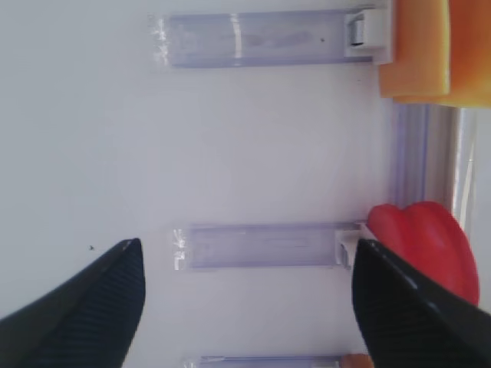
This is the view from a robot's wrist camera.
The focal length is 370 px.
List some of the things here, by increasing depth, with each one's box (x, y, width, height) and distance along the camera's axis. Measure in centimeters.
- red plastic object: [367, 202, 112, 103], 22.3 cm
- clear plastic strip: [150, 9, 222, 58], 25.9 cm
- clear plastic strip: [173, 222, 186, 48], 29.2 cm

